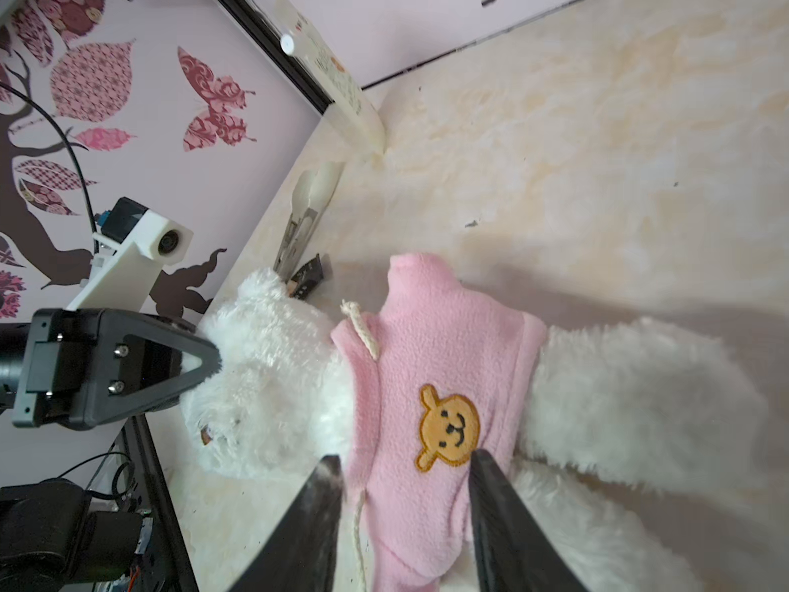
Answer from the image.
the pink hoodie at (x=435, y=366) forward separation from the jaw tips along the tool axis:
7 cm
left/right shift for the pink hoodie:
right: 2 cm
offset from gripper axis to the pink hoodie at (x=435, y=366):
right: 2 cm, then down: 3 cm
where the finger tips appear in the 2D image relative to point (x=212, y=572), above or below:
above
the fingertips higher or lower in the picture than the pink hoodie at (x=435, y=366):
lower
